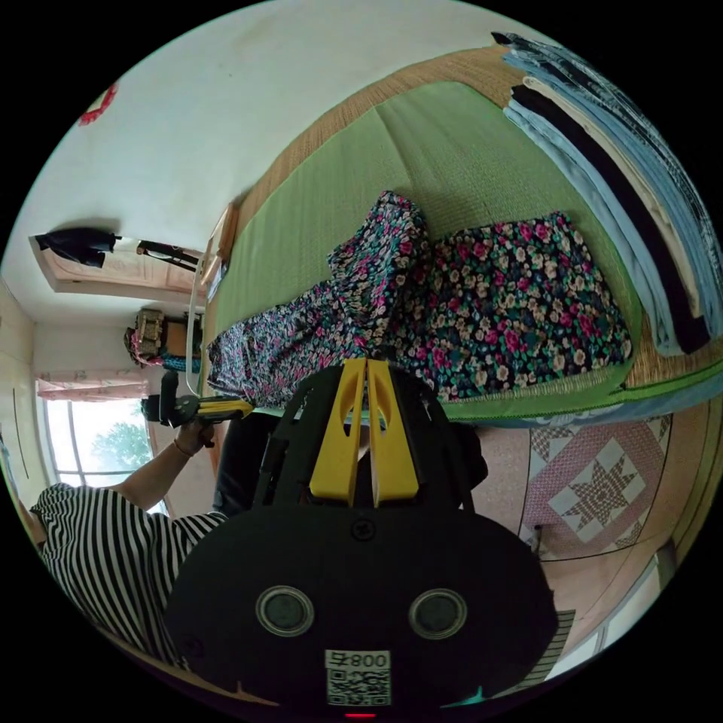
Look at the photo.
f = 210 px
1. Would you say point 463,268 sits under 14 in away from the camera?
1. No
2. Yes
2
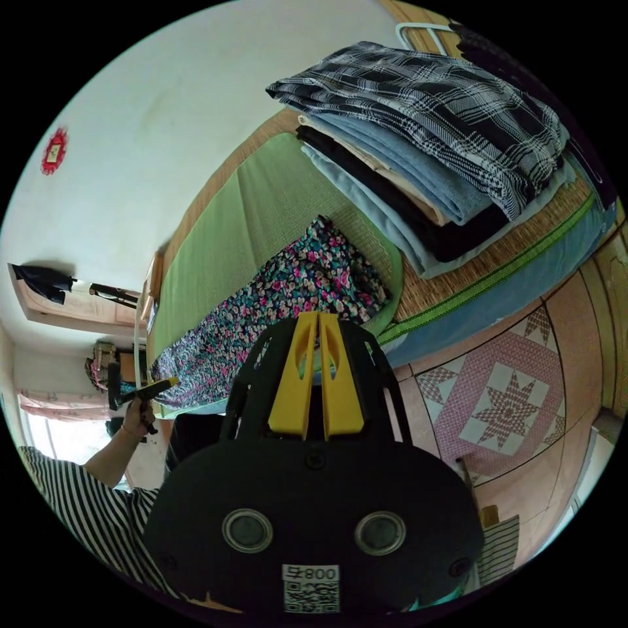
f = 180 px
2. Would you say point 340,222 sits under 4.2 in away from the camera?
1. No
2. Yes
1
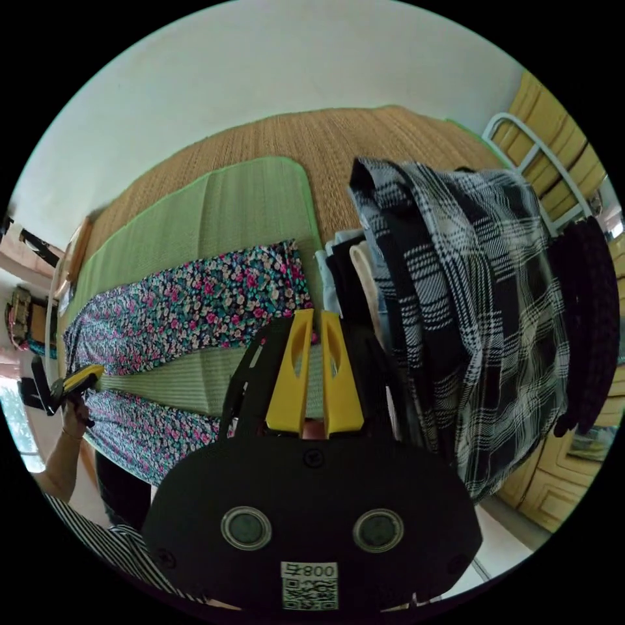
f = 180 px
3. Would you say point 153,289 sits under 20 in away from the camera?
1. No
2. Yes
2
